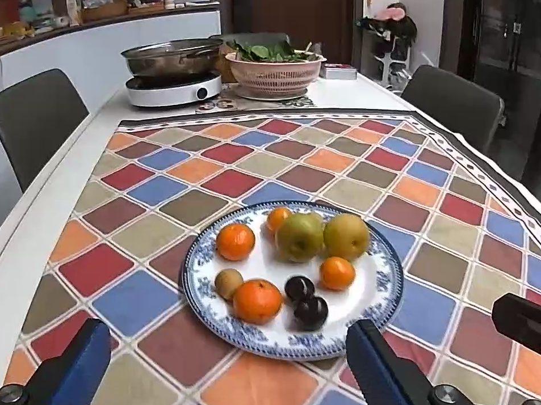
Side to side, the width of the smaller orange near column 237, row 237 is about 3.9 centimeters.
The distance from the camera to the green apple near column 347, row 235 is 32.8 centimeters.
